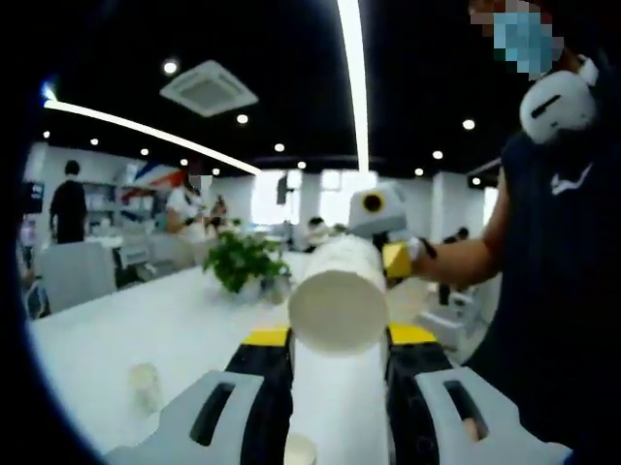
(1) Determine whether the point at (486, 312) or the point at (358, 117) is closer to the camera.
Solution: The point at (486, 312).
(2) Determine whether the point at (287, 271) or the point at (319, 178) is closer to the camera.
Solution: The point at (287, 271).
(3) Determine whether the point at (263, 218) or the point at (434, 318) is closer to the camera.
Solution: The point at (434, 318).
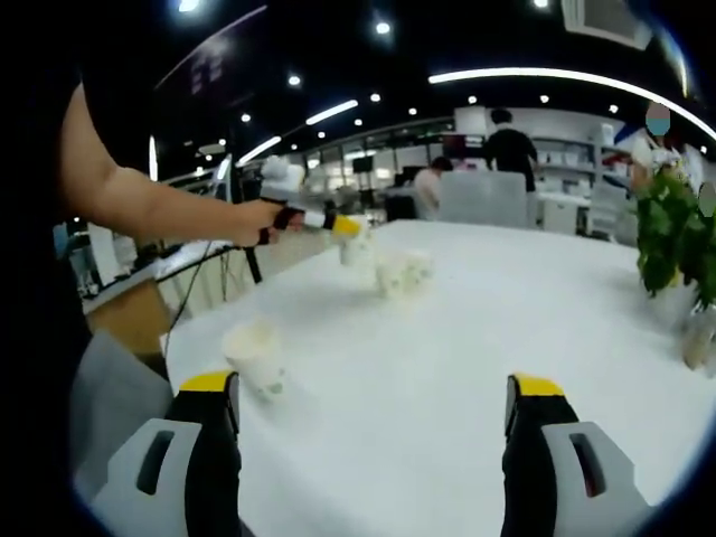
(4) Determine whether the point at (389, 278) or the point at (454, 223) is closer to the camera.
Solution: The point at (389, 278).
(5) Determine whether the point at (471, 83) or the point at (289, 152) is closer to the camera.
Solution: The point at (471, 83).
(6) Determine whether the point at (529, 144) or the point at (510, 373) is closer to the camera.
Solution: The point at (510, 373).
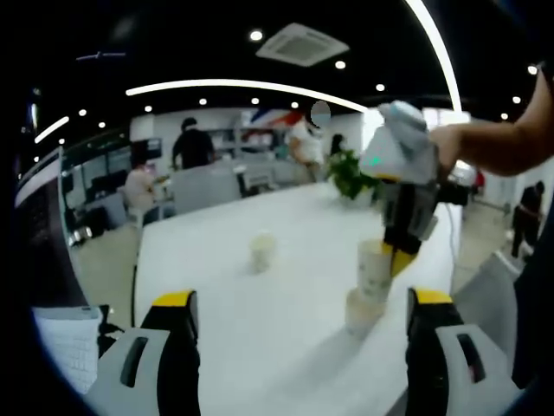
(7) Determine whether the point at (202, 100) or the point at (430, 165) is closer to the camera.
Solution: The point at (430, 165).
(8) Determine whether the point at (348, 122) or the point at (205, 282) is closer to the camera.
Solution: The point at (205, 282).
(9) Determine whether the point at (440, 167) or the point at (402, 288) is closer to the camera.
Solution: The point at (440, 167).
